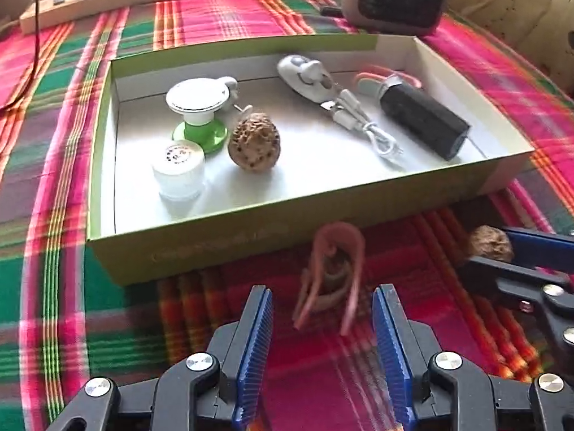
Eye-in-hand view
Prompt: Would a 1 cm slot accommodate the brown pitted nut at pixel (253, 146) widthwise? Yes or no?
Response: No

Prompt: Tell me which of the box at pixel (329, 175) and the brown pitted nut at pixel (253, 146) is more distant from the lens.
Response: Between the box at pixel (329, 175) and the brown pitted nut at pixel (253, 146), the one lying at greater depth is the box.

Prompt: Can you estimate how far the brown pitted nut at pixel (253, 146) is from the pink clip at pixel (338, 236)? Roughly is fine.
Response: A string stretched from the pink clip at pixel (338, 236) to the brown pitted nut at pixel (253, 146) would measure 6 cm.

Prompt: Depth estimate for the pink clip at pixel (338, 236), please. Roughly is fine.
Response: The pink clip at pixel (338, 236) sits 15 cm from the camera.

